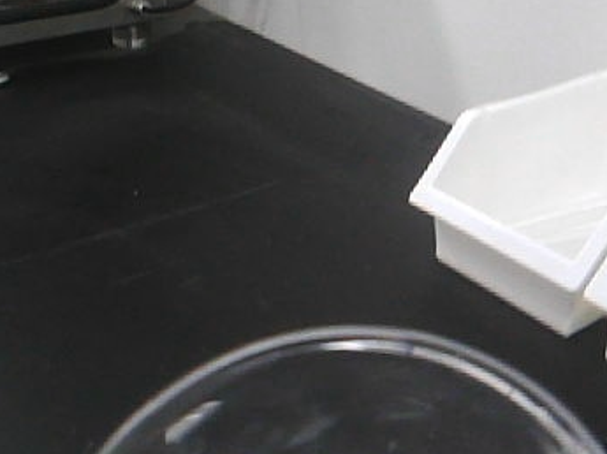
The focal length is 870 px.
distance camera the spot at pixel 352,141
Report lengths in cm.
89.0 cm
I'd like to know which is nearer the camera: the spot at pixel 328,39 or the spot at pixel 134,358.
the spot at pixel 134,358
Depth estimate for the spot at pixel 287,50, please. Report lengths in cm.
114.0 cm
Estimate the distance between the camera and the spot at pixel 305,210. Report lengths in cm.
76.1 cm
